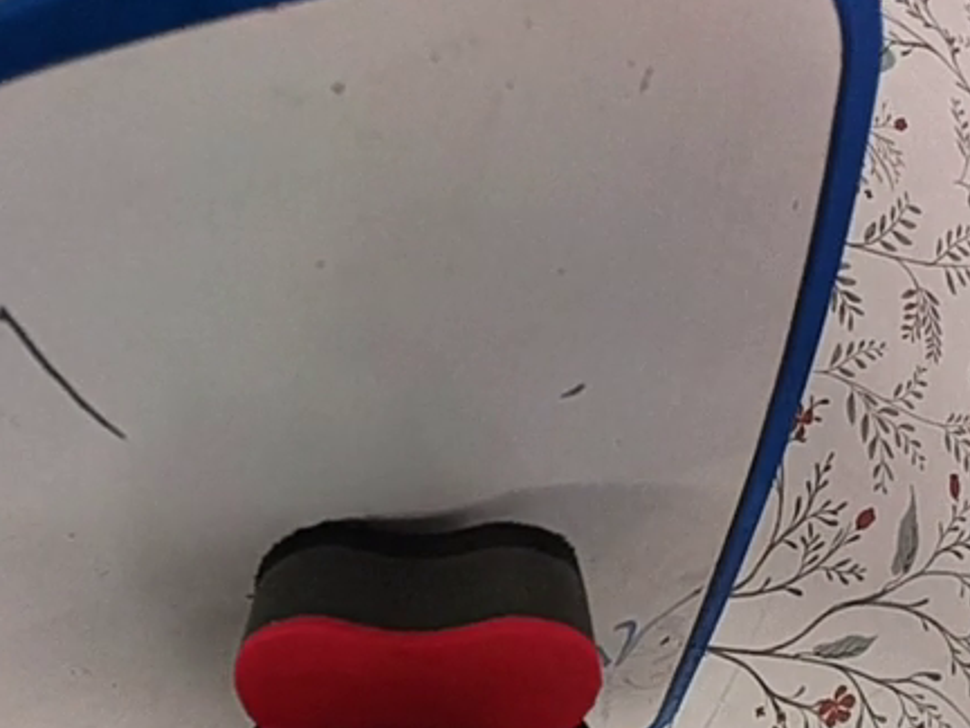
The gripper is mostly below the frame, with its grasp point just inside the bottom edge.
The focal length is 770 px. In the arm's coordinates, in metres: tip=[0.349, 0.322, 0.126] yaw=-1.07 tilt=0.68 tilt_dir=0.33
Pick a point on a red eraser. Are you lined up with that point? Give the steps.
Red eraser: at (418, 670)
Spot straight below the gripper: (420, 704)
Error right in the picture ≈ -0.004 m
Error up in the picture ≈ 0.011 m
Picture right, in the arm's axes = (cos(yaw), sin(yaw)) = (cos(-1.07), sin(-1.07)) = (0.480, -0.877)
Picture up, in the arm's axes = (-sin(yaw), cos(yaw)) = (0.877, 0.480)
Move = error right * picture right + error up * picture up = -0.004 * (0.480, -0.877) + 0.011 * (0.877, 0.480) = (0.008, 0.009) m
New position = tip + move = (0.349, 0.322) + (0.008, 0.009) = (0.357, 0.331) m
Distance to move = sqrt(0.008^2 + 0.009^2) = 0.012 m
Lined up (within 0.02 m)? 0.012 < 0.02, so yes
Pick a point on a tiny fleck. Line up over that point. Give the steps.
Tiny fleck: at (571, 392)
Spot straight below the gripper: (420, 704)
Error right in the picture ≈ 0.014 m
Error up in the picture ≈ 0.039 m
Picture right, in the arm's axes = (cos(yaw), sin(yaw)) = (cos(-1.07), sin(-1.07)) = (0.480, -0.877)
Picture up, in the arm's axes = (-sin(yaw), cos(yaw)) = (0.877, 0.480)
Move = error right * picture right + error up * picture up = 0.014 * (0.480, -0.877) + 0.039 * (0.877, 0.480) = (0.041, 0.006) m
New position = tip + move = (0.349, 0.322) + (0.041, 0.006) = (0.390, 0.328) m
Distance to move = sqrt(0.041^2 + 0.006^2) = 0.041 m
Lined up before the move (within 0.02 m)? 0.041 >= 0.02, so no
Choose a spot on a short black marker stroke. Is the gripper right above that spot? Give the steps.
Short black marker stroke: at (57, 378)
Spot straight below the gripper: (420, 704)
Error right in the picture ≈ -0.036 m
Error up in the picture ≈ 0.038 m
Picture right, in the arm's axes = (cos(yaw), sin(yaw)) = (cos(-1.07), sin(-1.07)) = (0.480, -0.877)
Picture up, in the arm's axes = (-sin(yaw), cos(yaw)) = (0.877, 0.480)
Move = error right * picture right + error up * picture up = -0.036 * (0.480, -0.877) + 0.038 * (0.877, 0.480) = (0.016, 0.050) m
New position = tip + move = (0.349, 0.322) + (0.016, 0.050) = (0.365, 0.372) m
Distance to move = sqrt(0.016^2 + 0.050^2) = 0.052 m
Lined up (within 0.02 m)? 0.052 >= 0.02, so no
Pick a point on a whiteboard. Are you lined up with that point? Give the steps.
Whiteboard: at (362, 205)
Spot straight below the gripper: (420, 704)
Error right in the picture ≈ -0.010 m
Error up in the picture ≈ 0.052 m
Picture right, in the arm's axes = (cos(yaw), sin(yaw)) = (cos(-1.07), sin(-1.07)) = (0.480, -0.877)
Picture up, in the arm's axes = (-sin(yaw), cos(yaw)) = (0.877, 0.480)
Move = error right * picture right + error up * picture up = -0.010 * (0.480, -0.877) + 0.052 * (0.877, 0.480) = (0.041, 0.034) m
New position = tip + move = (0.349, 0.322) + (0.041, 0.034) = (0.390, 0.356) m
Distance to move = sqrt(0.041^2 + 0.034^2) = 0.053 m
Lined up (within 0.02 m)? 0.053 >= 0.02, so no
